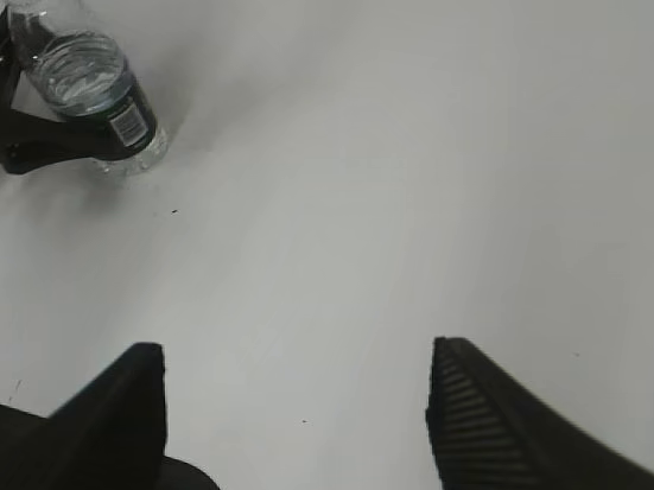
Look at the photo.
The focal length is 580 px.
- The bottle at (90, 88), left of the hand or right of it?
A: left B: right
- A
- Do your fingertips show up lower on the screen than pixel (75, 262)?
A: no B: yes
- B
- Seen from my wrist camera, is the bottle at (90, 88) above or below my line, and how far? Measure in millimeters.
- 20 millimetres up
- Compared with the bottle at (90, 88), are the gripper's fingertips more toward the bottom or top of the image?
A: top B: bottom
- B
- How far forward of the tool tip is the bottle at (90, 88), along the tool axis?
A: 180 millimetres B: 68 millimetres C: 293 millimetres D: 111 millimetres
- C
